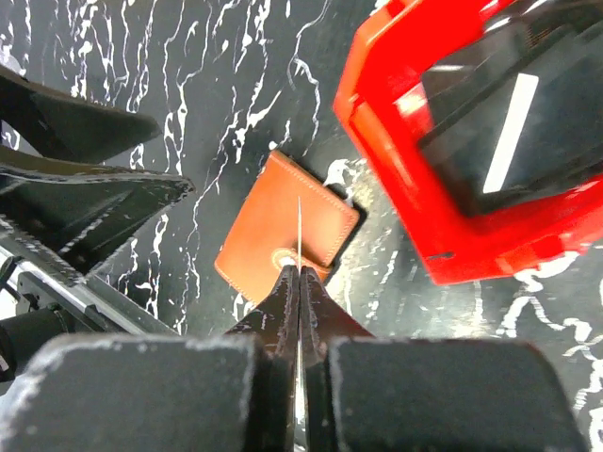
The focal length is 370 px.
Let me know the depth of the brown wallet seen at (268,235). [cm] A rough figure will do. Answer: 27 cm.
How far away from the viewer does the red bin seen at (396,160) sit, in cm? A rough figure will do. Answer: 19 cm.
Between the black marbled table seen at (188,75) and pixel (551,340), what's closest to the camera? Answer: Pixel (551,340).
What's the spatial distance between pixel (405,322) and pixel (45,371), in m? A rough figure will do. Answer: 0.23 m.
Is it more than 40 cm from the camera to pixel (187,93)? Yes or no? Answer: No.
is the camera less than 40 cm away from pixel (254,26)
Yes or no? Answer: Yes.
